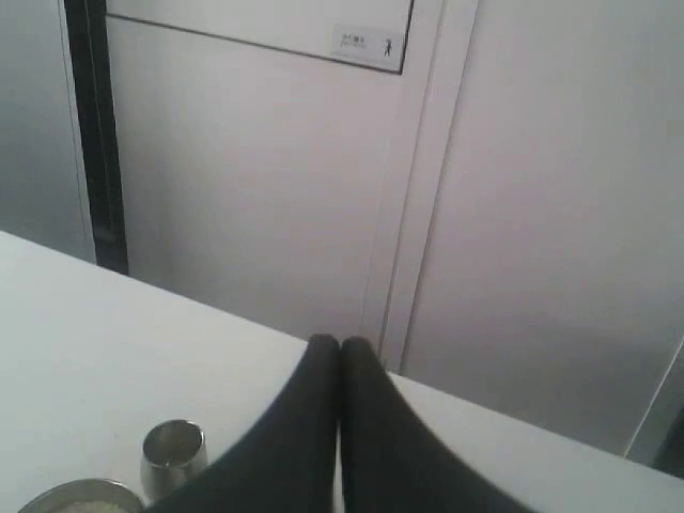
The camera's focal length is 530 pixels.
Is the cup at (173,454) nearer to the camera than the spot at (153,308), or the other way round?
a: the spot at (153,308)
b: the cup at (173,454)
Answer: b: the cup at (173,454)
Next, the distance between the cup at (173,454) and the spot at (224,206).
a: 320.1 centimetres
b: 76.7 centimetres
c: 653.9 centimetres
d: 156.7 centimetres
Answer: b: 76.7 centimetres
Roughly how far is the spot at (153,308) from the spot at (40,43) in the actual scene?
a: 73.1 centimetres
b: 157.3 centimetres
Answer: a: 73.1 centimetres
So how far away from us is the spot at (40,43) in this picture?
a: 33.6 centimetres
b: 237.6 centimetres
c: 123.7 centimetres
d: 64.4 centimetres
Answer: c: 123.7 centimetres
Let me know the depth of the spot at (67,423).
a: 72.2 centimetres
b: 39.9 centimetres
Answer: a: 72.2 centimetres
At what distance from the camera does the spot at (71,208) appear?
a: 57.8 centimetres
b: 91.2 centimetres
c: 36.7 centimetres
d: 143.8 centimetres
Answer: d: 143.8 centimetres
